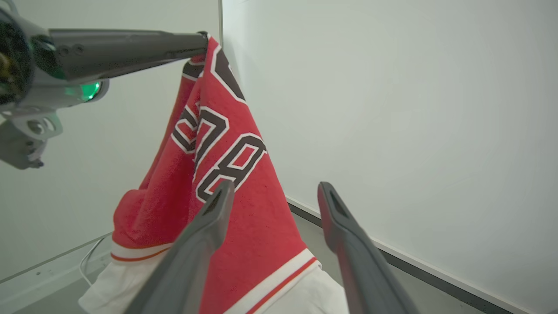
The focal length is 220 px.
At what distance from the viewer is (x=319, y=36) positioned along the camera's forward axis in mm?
685

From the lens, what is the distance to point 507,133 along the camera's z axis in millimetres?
447

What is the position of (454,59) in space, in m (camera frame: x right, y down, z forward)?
(0.412, -0.269, 0.476)

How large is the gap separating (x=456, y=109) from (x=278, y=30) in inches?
25.23

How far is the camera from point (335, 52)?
66.6 cm

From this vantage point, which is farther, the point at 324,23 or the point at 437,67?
the point at 324,23

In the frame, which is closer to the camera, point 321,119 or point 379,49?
point 379,49

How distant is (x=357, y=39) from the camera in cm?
61.0

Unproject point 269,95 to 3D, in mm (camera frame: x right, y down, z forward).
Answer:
(-38, -336, 912)

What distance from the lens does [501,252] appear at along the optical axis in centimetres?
51.2

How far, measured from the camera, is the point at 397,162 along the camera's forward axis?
0.633m

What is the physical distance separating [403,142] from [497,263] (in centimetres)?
39.9

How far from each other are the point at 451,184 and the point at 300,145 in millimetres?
511

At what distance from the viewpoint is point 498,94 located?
44.0cm

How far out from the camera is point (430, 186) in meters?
0.589

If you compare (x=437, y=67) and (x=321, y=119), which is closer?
(x=437, y=67)

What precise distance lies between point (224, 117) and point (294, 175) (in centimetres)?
82.7

